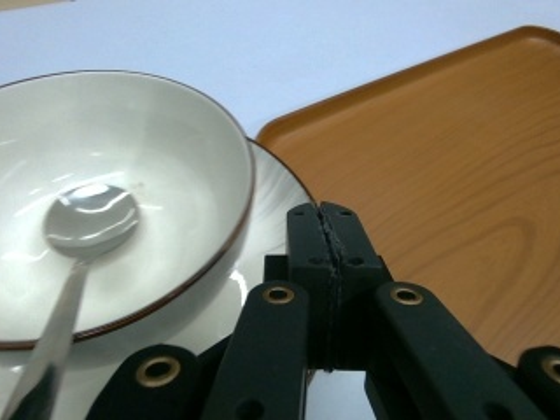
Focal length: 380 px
> is there a bowl here
Reply YES or NO.
YES
> Is it more than 260 mm from the camera to the spot at column 125, row 90? Reply YES or NO.
NO
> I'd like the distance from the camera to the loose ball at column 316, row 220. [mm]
I don't see any loose ball in this image.
> Tell me how far into the scene the spot at column 224, row 102 sits, measured from the camera. [mm]
278 mm
